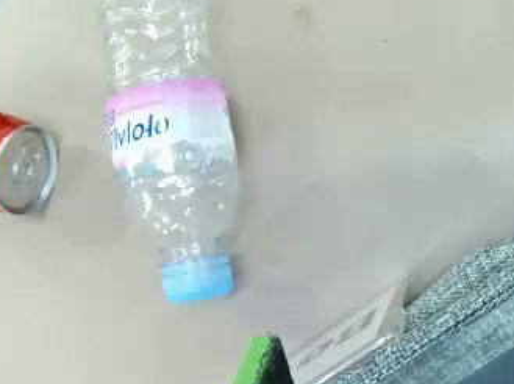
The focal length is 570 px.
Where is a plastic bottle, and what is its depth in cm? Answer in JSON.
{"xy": [169, 116], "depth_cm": 22.8}
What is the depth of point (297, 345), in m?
0.256
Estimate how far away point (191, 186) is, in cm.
24.3
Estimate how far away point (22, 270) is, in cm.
30.9
